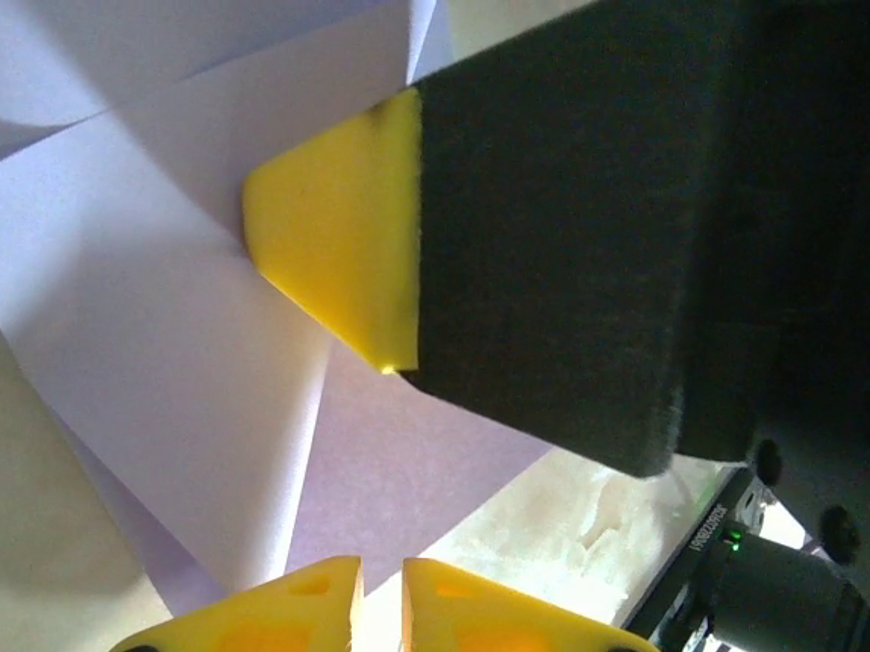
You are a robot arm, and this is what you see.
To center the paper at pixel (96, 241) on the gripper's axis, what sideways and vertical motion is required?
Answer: 4.0 cm to the left; 5.2 cm up
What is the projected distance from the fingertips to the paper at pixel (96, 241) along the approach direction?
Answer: around 1.2 cm
